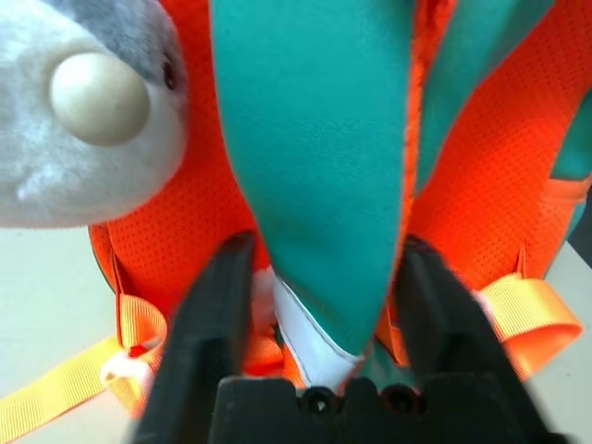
pixel (462, 299) observed depth (m): 0.09
the bag located at (314, 186) distance from pixel (158, 413) (m): 0.06
the bag located at (314, 186) distance from lens (m): 0.08
camera depth of pixel (55, 314) (m): 0.23
pixel (324, 229) range from camera (m): 0.09
